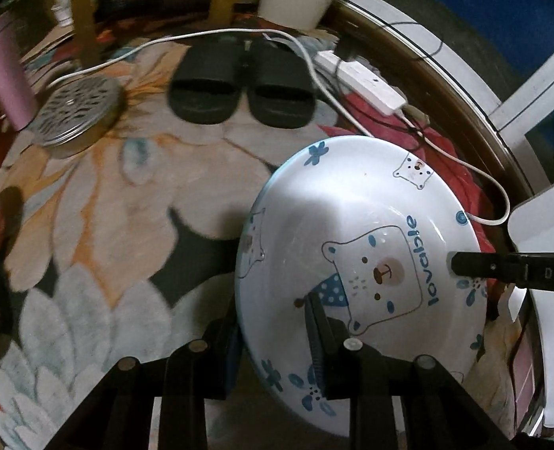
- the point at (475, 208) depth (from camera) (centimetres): 36.9
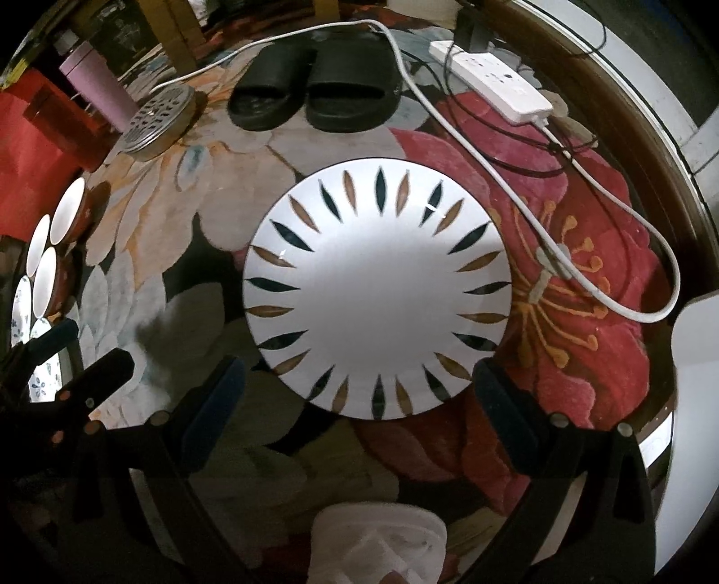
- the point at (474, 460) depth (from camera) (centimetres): 17.9
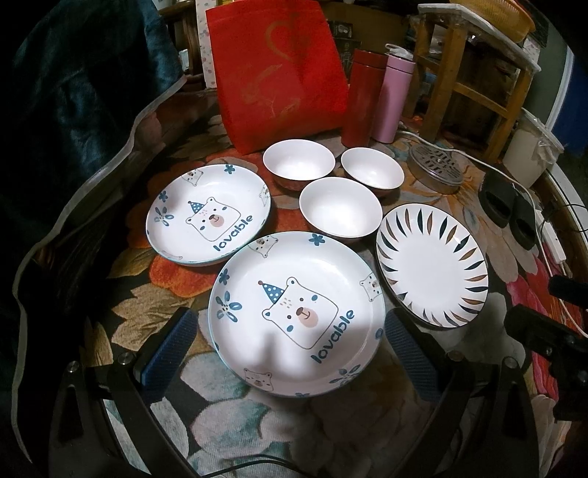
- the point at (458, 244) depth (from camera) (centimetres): 30.1
